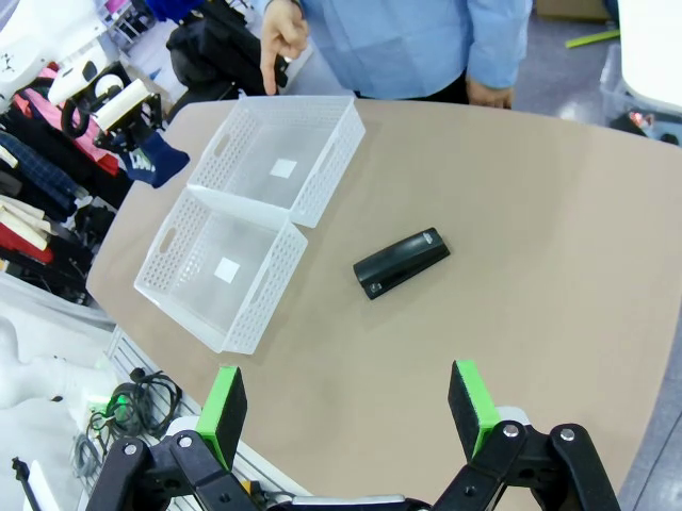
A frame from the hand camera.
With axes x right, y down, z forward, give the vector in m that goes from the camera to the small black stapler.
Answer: 0.066, 0.000, 0.456
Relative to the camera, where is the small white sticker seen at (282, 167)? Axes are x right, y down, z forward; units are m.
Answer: -0.106, -0.173, 0.679
